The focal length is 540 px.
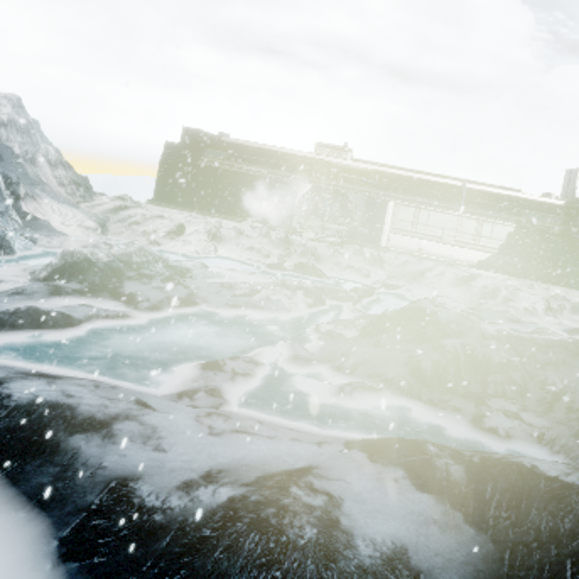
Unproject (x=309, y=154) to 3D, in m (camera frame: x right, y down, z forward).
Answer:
(1.32, -8.65, 33.82)

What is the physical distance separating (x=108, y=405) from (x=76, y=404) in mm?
484

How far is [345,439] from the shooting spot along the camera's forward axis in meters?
10.7

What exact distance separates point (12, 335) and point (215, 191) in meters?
20.1

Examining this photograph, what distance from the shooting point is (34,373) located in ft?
37.8

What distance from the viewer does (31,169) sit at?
93.6 feet

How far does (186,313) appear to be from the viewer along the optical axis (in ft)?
57.0

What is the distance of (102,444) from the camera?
9281mm

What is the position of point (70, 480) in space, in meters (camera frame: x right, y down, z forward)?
(-2.85, 2.46, 8.58)

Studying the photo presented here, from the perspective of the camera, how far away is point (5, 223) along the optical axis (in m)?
23.1

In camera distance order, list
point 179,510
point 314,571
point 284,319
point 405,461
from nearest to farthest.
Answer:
1. point 314,571
2. point 179,510
3. point 405,461
4. point 284,319

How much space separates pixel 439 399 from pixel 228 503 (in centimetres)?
679

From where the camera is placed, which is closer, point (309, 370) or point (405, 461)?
point (405, 461)

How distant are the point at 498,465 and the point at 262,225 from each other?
23.7 m

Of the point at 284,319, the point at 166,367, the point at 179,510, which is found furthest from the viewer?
the point at 284,319

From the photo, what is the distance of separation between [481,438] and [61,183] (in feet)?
82.9

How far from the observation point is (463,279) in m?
25.7

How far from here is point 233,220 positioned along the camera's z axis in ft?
105

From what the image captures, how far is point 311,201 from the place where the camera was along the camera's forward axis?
3980cm

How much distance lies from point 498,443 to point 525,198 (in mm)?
22817

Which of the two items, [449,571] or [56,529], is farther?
[56,529]

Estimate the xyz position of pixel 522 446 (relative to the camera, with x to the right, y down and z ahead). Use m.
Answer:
(5.00, 3.30, 11.61)

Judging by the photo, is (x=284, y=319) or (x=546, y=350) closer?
(x=546, y=350)
